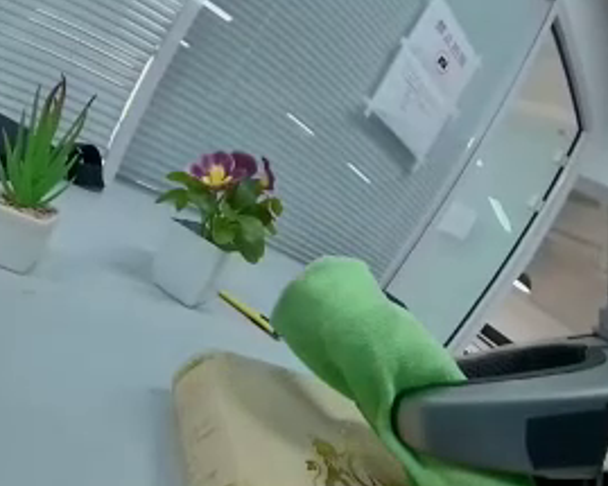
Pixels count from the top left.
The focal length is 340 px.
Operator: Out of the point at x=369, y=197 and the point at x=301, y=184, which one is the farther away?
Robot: the point at x=369, y=197
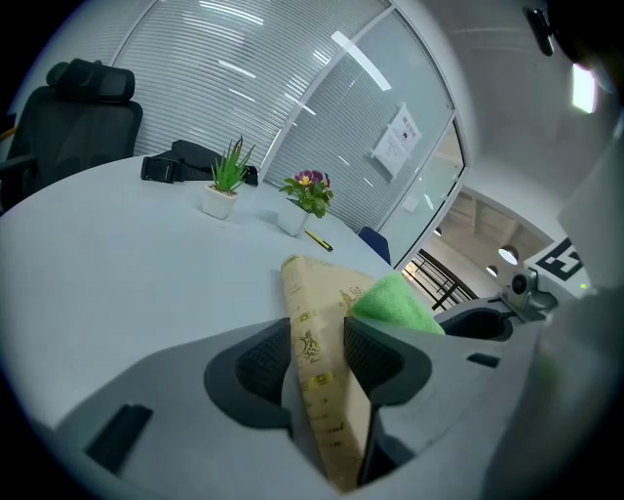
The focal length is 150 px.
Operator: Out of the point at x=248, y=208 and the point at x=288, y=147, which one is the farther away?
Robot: the point at x=288, y=147
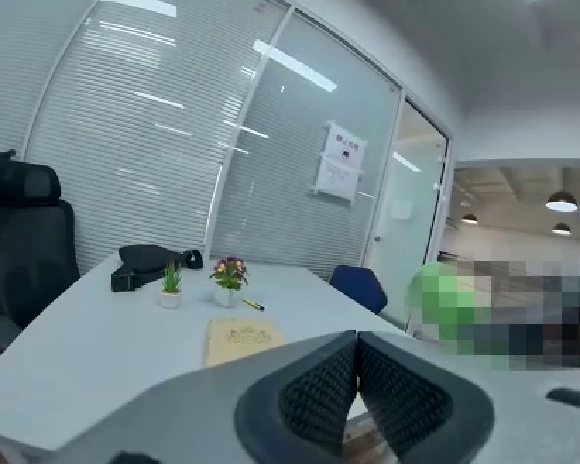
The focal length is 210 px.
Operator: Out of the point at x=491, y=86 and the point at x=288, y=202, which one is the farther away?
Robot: the point at x=491, y=86
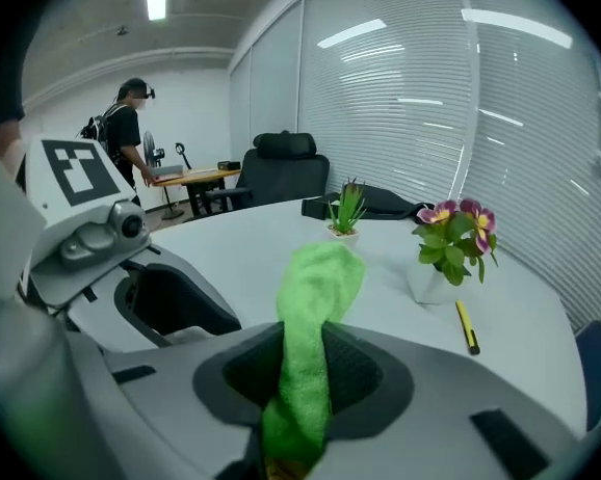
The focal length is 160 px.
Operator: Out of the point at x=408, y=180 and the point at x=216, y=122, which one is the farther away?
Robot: the point at x=216, y=122
